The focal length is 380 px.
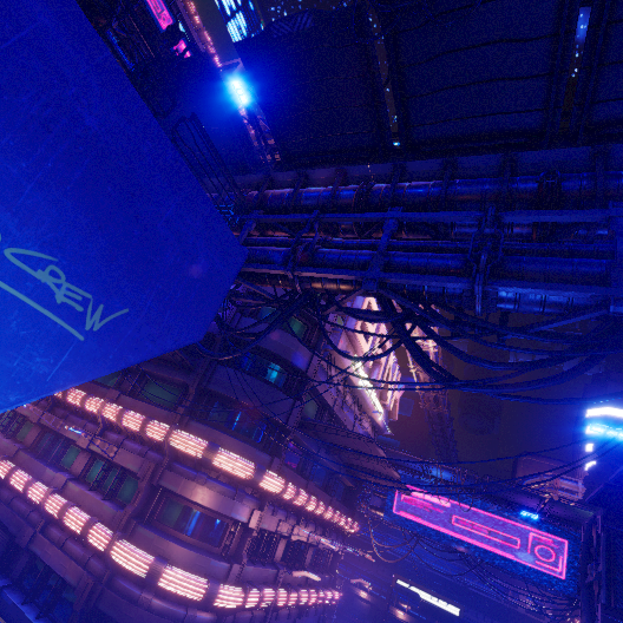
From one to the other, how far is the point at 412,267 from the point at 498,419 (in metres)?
75.1

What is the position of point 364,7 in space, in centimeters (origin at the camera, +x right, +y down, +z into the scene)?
(126, -747, 918)

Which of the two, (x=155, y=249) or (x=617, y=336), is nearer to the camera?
(x=155, y=249)

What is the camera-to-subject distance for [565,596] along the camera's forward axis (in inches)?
1161

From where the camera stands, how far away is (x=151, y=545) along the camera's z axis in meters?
15.5

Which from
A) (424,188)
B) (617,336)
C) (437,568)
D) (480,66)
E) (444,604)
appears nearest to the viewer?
(617,336)

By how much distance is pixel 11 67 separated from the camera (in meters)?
4.85

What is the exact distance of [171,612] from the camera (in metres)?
15.0

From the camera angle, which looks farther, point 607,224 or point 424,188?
point 424,188

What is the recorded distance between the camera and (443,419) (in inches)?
1879

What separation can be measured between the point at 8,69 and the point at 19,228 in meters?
2.15

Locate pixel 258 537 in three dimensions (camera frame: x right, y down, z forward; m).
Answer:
(-2.77, 11.57, 19.58)

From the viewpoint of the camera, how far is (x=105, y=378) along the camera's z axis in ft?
74.2

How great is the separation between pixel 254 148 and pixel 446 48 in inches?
286

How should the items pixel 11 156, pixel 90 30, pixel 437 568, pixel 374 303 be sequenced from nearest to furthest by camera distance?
pixel 11 156, pixel 90 30, pixel 374 303, pixel 437 568

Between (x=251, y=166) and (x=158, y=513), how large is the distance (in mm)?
15499

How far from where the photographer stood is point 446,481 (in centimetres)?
3423

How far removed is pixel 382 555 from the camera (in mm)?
54326

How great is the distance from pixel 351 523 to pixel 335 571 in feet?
13.1

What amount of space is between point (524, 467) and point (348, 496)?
143 ft

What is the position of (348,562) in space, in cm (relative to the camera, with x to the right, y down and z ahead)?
(457, 3224, 5004)

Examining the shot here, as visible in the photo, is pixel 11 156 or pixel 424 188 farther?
pixel 424 188

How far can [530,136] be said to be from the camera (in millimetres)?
10413
